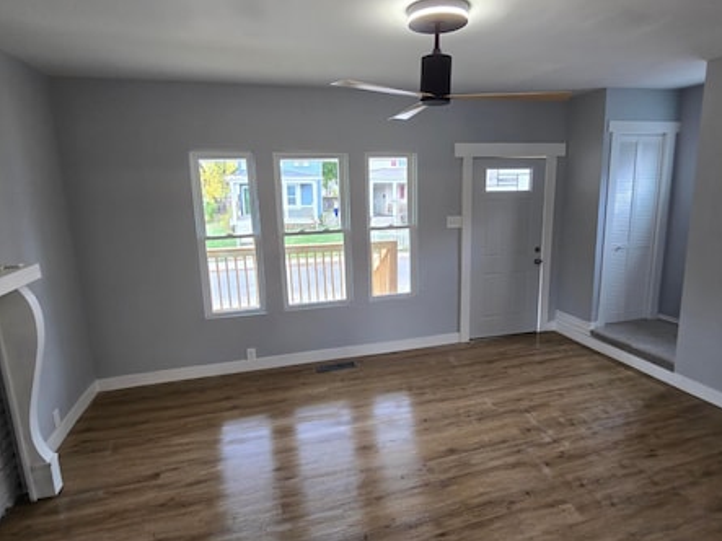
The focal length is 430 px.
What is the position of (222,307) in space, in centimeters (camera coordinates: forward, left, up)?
(400, 129, -34)

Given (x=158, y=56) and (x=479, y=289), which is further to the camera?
(x=479, y=289)

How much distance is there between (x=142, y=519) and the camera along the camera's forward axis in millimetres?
2292

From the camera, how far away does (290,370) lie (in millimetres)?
4107

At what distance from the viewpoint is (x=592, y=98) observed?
13.9 feet

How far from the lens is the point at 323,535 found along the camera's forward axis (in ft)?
7.04

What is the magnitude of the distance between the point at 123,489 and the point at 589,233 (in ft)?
14.9

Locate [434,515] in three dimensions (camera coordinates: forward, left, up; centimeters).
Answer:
(225, -39, -130)

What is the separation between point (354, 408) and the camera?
3388mm

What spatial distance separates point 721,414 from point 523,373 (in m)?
1.41

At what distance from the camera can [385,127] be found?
407cm

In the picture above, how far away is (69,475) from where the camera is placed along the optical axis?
2668mm

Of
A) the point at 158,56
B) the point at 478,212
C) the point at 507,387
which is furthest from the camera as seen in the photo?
the point at 478,212

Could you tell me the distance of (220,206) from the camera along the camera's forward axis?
3.85 metres

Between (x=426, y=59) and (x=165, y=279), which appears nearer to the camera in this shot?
(x=426, y=59)

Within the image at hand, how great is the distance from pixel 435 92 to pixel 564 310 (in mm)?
3638

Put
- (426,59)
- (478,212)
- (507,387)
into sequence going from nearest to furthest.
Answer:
(426,59), (507,387), (478,212)

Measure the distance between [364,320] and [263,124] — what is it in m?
2.07

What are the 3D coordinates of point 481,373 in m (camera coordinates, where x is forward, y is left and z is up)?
(3.95, -1.12, -0.96)

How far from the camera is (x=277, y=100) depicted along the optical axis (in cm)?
377

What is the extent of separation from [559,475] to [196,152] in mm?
3601

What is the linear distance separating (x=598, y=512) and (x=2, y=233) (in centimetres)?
368
